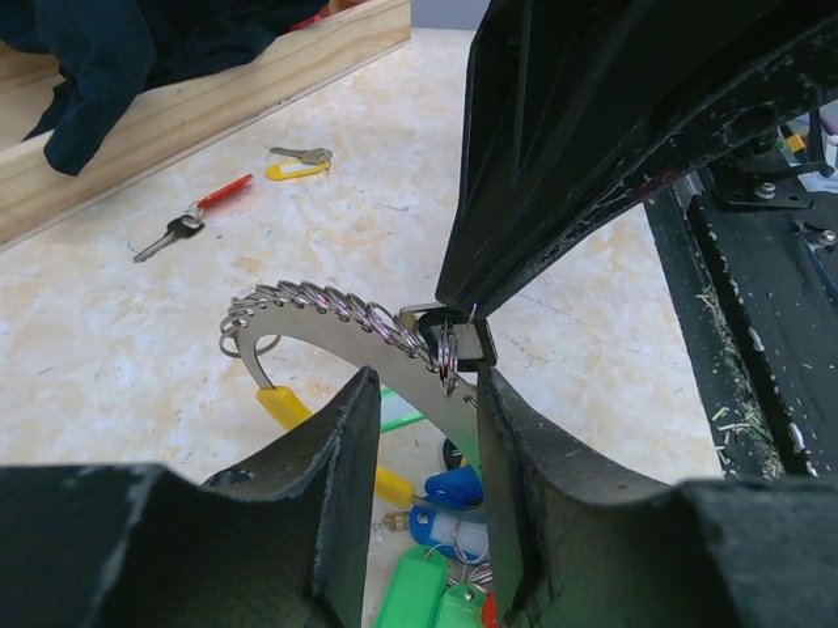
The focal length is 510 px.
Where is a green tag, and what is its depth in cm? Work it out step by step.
Location: (417, 585)
Edge pixels: (391, 583), (439, 601)
Apparent size = sqrt((439 - 391)^2 + (601 - 583)^2) = 51 px
True size: about 2.0 cm
Depth = focal length * true size / apparent size = 510 * 2.0 / 51 = 20.0 cm
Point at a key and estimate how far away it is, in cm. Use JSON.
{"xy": [185, 225], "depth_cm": 36.0}
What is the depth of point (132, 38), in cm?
32.7
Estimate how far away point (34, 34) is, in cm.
38.3
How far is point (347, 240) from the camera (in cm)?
35.6
